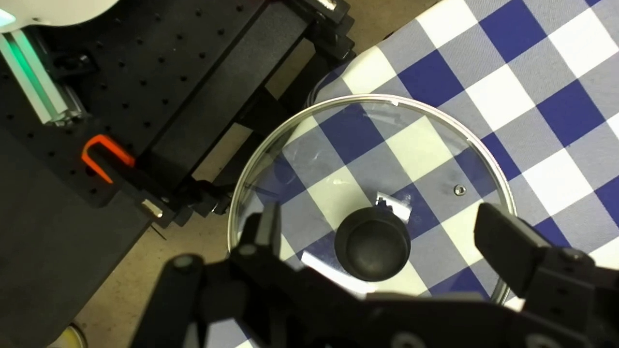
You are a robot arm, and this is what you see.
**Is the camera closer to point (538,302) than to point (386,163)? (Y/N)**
Y

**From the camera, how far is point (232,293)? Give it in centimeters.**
11.2

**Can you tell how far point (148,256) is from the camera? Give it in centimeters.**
114.2

